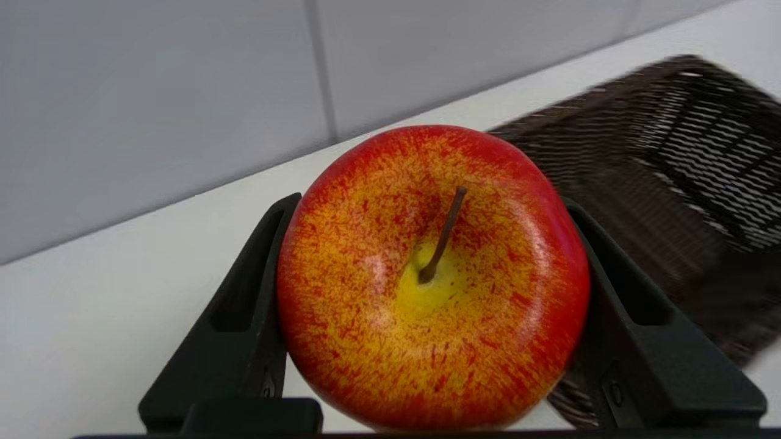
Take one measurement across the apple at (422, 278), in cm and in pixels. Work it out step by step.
Physical size ≈ 6.4 cm
Endpoints: (277, 278), (588, 278)
Size in the image = 588 - 277 = 311 px
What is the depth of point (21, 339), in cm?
31.3
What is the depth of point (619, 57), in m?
0.51
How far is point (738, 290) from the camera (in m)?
0.28
